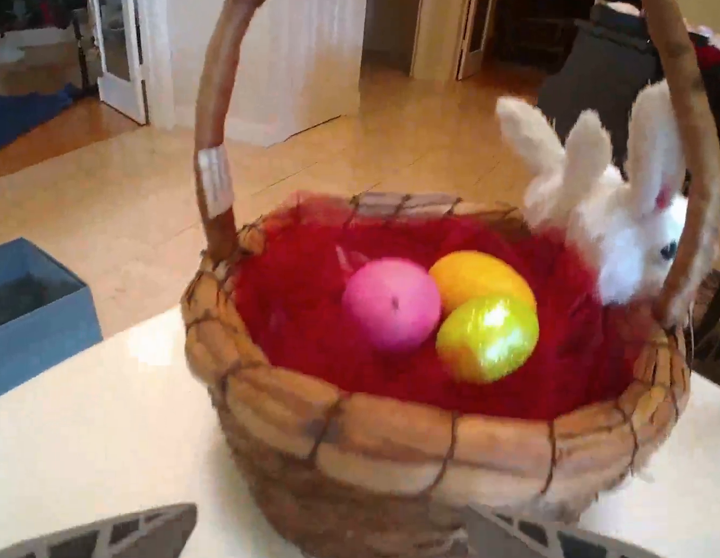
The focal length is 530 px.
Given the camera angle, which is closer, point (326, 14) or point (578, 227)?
point (578, 227)

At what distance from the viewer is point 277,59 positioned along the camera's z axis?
9.884 ft

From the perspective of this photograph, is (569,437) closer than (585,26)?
Yes

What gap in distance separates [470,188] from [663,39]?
2764 millimetres

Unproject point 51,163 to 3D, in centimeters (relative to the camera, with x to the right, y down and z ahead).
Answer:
(-165.6, -66.2, 275.1)

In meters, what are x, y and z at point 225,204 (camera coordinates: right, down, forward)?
(-0.062, -0.036, 0.249)

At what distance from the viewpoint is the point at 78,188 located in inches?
98.19

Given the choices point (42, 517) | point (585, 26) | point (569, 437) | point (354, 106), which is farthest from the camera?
point (354, 106)

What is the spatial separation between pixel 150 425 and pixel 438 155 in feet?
10.165

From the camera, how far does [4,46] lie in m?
4.437

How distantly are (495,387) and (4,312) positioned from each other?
152.2 centimetres

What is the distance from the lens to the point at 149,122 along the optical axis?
3400 mm

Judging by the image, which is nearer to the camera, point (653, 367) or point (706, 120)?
point (706, 120)

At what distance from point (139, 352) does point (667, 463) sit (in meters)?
0.379

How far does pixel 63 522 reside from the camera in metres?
0.252

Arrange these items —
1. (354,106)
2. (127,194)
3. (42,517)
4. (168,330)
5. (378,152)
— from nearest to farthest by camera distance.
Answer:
(42,517) → (168,330) → (127,194) → (378,152) → (354,106)

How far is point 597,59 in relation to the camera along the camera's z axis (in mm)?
1272

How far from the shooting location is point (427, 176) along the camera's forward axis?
2946 millimetres

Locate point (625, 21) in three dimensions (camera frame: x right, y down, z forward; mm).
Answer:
(585, -575, 1164)

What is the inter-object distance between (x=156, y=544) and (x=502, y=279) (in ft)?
0.612

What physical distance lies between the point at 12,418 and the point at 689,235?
38.9 centimetres

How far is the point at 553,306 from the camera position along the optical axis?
261 mm

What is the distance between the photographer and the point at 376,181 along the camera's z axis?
9.295ft
